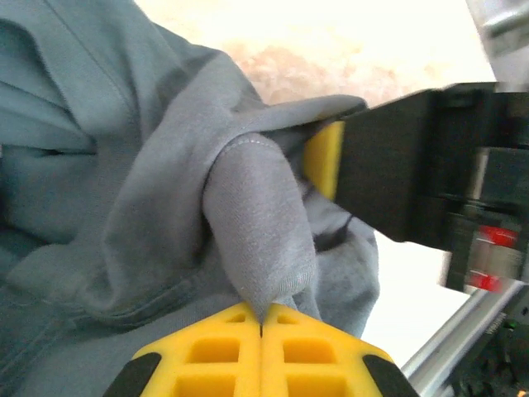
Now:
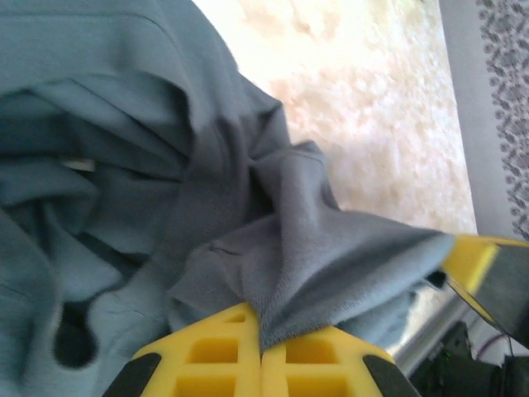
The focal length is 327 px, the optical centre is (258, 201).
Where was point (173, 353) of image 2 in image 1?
on the gripper
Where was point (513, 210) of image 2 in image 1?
out of view
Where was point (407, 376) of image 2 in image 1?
[461, 355]
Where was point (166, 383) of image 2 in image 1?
on the gripper
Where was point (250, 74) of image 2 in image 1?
[194, 38]
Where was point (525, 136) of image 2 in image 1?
out of view
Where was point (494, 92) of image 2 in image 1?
out of view
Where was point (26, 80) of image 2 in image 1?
out of view
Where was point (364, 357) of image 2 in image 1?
on the gripper
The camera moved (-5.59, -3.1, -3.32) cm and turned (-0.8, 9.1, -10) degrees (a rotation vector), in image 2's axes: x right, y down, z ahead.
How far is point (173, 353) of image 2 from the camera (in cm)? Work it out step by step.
Same point in image 1: it moves with the camera, so can't triangulate
Estimated depth ≈ 6.4 cm
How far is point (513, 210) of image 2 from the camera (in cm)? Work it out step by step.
Same point in image 1: out of view, so can't triangulate
Estimated depth ≈ 58.5 cm
